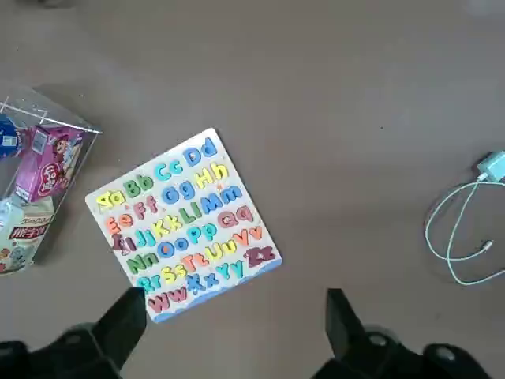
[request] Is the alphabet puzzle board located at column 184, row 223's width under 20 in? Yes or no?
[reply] yes
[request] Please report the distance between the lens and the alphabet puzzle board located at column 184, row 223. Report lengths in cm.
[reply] 60.8
